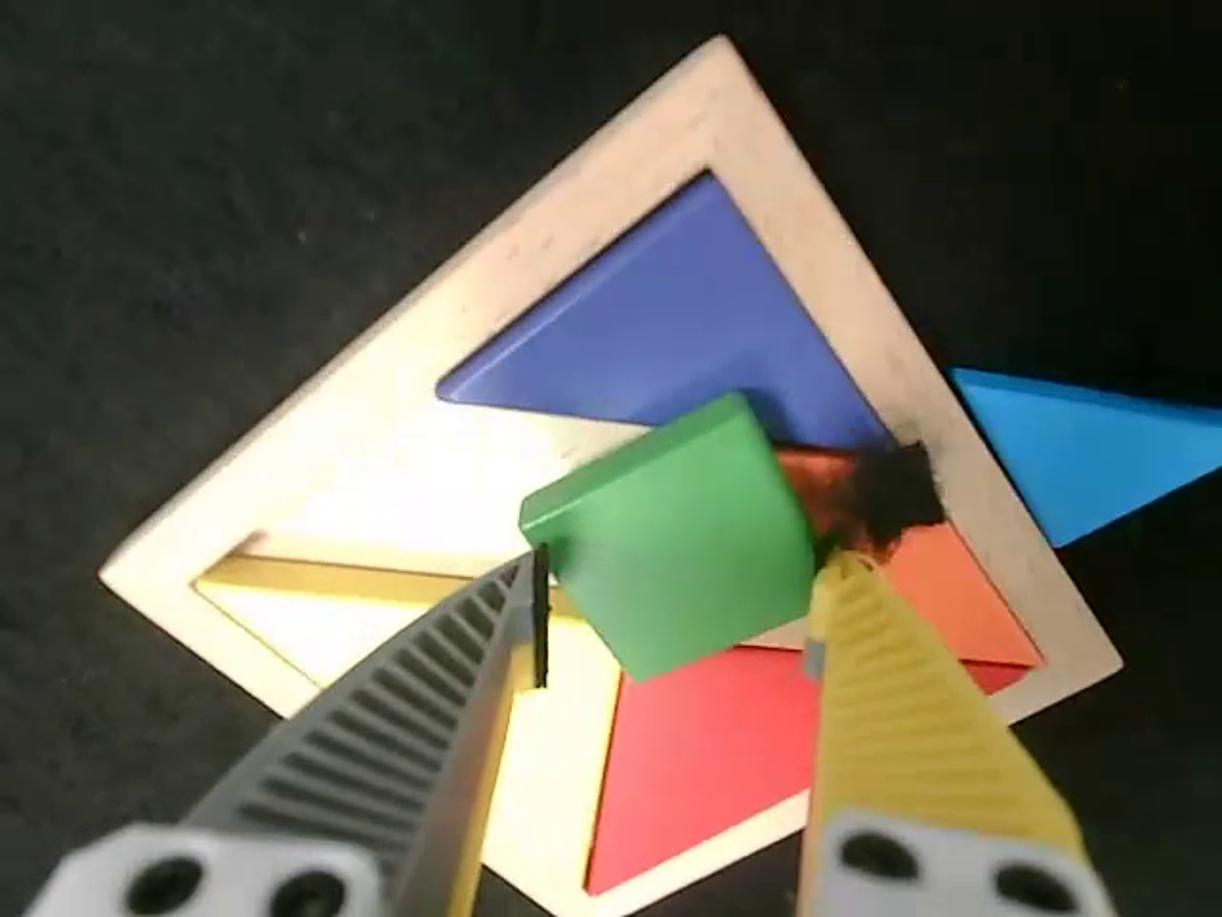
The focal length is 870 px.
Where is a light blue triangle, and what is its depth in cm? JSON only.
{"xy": [1089, 449], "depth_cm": 12.3}
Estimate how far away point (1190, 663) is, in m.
0.15
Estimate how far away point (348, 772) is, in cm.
8.5
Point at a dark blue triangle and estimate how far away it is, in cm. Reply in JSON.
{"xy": [671, 325], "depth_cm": 11.4}
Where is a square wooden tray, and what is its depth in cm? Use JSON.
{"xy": [365, 423], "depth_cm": 12.1}
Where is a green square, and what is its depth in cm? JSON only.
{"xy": [671, 532], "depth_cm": 11.9}
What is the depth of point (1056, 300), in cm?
12.1
